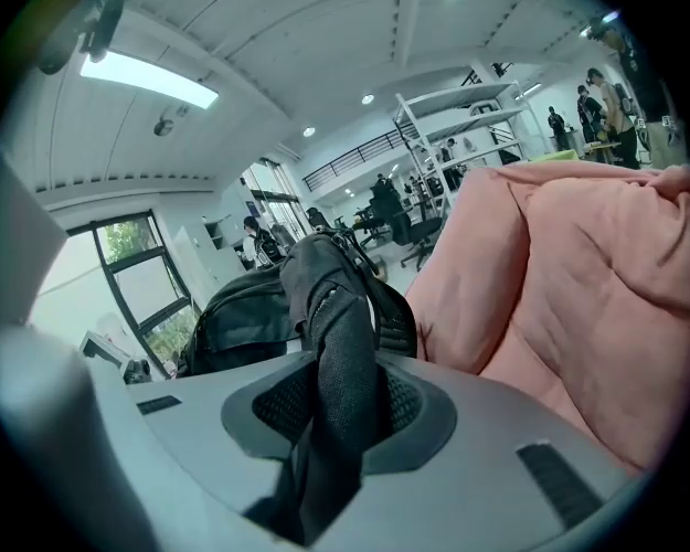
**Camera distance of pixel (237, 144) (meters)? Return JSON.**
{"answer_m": 1.93}

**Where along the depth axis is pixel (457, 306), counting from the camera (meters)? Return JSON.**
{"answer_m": 0.23}

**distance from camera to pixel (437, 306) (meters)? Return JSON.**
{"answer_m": 0.25}

